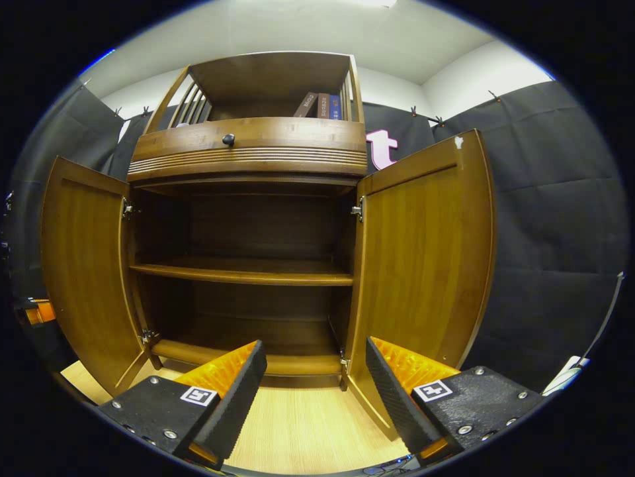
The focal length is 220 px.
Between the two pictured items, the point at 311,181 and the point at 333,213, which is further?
the point at 333,213

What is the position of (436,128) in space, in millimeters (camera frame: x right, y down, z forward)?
(871, -910, 1163)

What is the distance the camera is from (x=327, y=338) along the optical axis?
0.668 meters

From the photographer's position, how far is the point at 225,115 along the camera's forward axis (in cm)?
76.8

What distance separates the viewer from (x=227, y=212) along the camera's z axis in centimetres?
75.6

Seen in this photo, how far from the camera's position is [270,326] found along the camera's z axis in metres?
0.735

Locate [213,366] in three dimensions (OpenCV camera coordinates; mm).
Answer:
(-62, 87, 95)

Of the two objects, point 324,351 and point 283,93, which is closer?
point 324,351

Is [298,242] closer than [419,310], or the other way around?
[419,310]

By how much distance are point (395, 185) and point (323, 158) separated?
0.178 meters

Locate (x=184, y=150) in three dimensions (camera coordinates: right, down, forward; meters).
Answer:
(-0.292, -0.224, 0.366)

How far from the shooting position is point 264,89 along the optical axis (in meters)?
0.684

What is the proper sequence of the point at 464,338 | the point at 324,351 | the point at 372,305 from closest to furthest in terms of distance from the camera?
the point at 464,338
the point at 372,305
the point at 324,351

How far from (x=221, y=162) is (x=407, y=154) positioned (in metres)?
1.080

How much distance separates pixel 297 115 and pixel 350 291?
2.170 feet

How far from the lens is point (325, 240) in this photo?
810 mm

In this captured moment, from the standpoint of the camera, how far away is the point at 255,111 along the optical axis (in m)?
0.786

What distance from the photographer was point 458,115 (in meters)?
0.943

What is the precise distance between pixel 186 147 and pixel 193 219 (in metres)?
0.440

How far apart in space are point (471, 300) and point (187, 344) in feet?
2.317

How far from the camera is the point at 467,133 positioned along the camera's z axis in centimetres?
14.6

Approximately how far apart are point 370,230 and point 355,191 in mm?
133

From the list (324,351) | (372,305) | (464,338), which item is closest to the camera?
(464,338)
